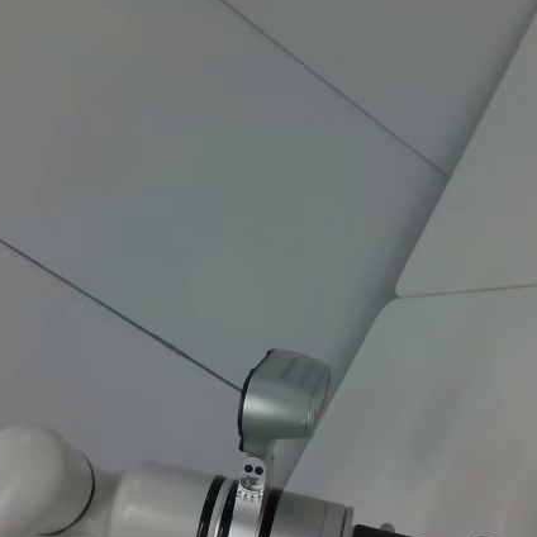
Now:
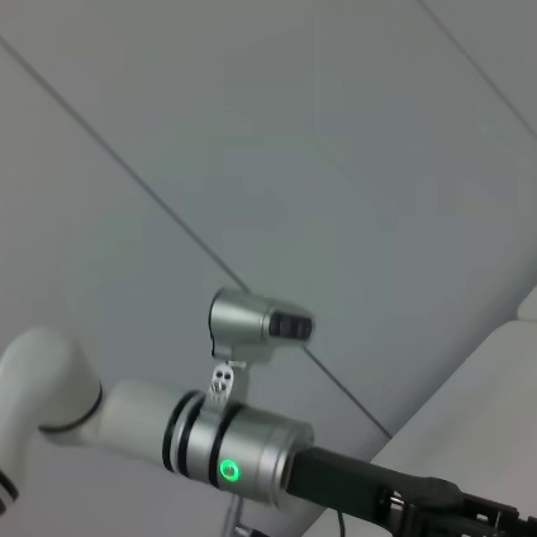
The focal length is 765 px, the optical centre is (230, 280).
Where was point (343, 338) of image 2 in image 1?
[246, 353]
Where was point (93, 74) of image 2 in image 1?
out of view
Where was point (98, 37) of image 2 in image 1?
out of view
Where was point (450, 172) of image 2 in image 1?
[307, 174]
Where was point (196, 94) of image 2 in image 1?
[49, 153]
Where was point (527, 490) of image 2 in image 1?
[438, 460]
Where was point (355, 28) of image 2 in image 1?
[187, 58]
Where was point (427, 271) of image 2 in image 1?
[308, 271]
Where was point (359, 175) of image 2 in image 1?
[224, 196]
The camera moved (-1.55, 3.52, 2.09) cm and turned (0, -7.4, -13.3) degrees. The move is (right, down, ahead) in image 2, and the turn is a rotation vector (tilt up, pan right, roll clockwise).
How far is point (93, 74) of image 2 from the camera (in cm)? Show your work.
In image 1: out of view, so can't triangulate
Depth by eye ≈ 84.0 cm
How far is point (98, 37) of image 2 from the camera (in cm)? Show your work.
In image 1: out of view, so can't triangulate
Depth by eye ≈ 84.1 cm
